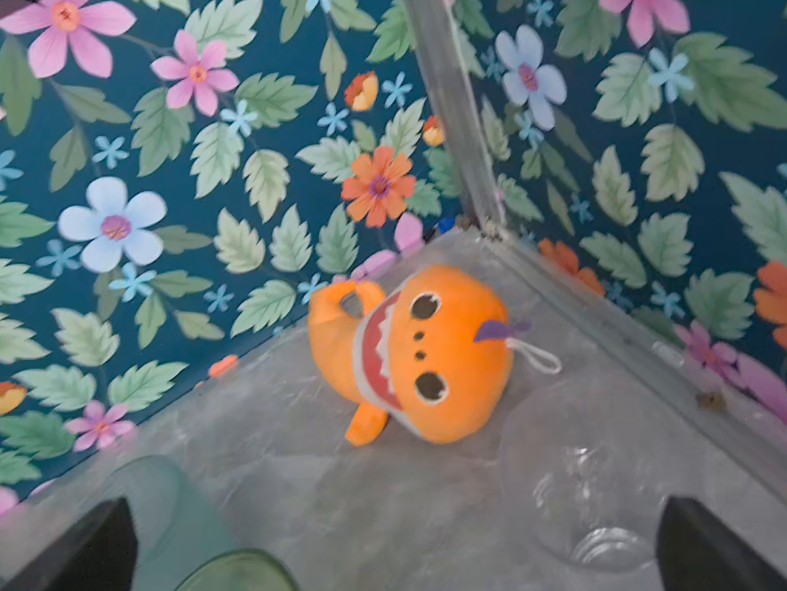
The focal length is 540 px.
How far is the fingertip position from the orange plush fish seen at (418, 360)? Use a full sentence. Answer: Measured at the fingertips, my distance to the orange plush fish seen at (418, 360) is 28.9 centimetres.
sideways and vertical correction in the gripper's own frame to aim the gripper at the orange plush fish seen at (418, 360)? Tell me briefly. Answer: Move the gripper 2.4 centimetres right and 16.2 centimetres down.
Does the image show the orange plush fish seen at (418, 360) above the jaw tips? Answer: Yes.
